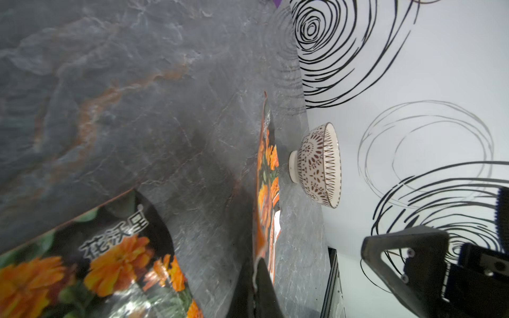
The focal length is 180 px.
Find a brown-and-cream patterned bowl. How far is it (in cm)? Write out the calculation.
Position in the image: (315, 162)
Edges: (312, 130), (316, 201)
Size in the image = √((316 - 312)² + (201 - 130)²) = 71 px
True size ≈ 8.9 cm
Distance from the camera = focal length × true size / size in the image = 180 × 8.9 / 71 = 22.6 cm
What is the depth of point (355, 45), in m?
0.337
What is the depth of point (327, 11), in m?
0.342
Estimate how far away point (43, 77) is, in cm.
7.3
